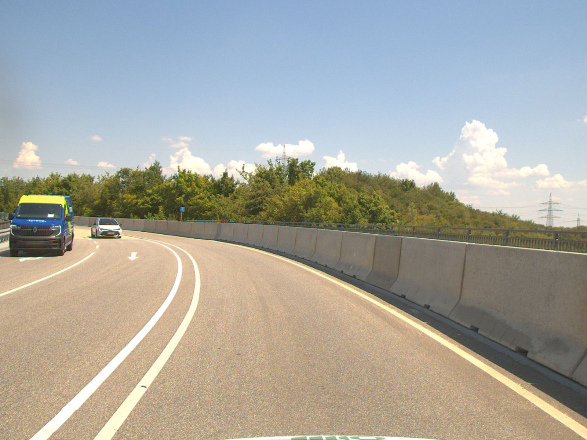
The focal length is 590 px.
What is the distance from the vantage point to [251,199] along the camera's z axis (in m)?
56.4

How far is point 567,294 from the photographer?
6.10 metres

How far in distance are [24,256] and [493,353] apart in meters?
21.6

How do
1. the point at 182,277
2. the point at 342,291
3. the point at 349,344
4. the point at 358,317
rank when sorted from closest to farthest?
the point at 349,344 < the point at 358,317 < the point at 342,291 < the point at 182,277

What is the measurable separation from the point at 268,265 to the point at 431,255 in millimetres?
9898

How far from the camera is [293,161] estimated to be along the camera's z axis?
5364cm

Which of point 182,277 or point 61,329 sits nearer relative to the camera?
point 61,329

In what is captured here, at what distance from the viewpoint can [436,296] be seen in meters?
9.94

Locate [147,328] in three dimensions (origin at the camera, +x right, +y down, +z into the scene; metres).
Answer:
(-2.04, 1.44, 8.31)

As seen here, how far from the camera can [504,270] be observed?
7.63 meters

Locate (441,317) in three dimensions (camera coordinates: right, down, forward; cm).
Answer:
(233, 146, 927)

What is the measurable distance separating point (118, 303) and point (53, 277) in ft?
19.0

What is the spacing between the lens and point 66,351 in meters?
6.89

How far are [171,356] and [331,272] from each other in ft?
35.8

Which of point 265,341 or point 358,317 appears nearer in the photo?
point 265,341

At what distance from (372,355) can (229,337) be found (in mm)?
1990

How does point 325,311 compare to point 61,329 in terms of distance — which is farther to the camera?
point 325,311

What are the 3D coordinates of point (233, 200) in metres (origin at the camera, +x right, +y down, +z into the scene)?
(-6.76, -2.15, 66.96)

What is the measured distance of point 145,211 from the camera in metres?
80.2

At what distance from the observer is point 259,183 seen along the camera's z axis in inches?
2104

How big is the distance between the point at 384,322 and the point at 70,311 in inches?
202

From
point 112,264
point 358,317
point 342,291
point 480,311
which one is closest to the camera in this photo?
point 480,311

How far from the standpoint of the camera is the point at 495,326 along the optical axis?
7493mm
